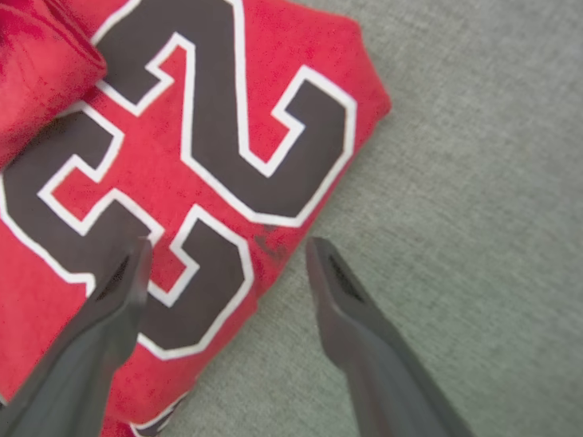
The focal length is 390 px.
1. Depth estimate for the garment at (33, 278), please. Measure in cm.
11.3 centimetres
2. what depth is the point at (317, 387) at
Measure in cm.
13.4 centimetres
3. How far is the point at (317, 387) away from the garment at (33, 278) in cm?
10.1 centimetres
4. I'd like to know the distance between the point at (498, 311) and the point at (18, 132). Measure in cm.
15.4 centimetres
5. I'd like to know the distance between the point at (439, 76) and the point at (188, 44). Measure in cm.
7.7 centimetres
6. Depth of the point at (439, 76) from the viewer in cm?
12.8 centimetres
